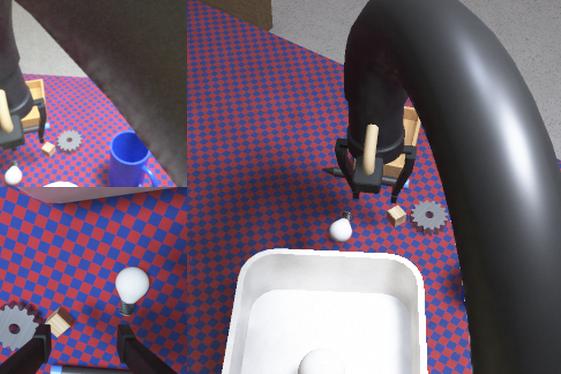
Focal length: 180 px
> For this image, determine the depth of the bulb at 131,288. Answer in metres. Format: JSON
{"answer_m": 0.161}
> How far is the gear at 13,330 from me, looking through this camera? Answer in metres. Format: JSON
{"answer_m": 0.195}
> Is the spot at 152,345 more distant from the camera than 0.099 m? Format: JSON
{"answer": true}
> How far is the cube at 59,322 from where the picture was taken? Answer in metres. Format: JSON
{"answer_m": 0.182}
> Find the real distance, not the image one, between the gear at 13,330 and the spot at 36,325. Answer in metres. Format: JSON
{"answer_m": 0.031}
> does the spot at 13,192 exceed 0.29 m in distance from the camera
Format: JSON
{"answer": false}
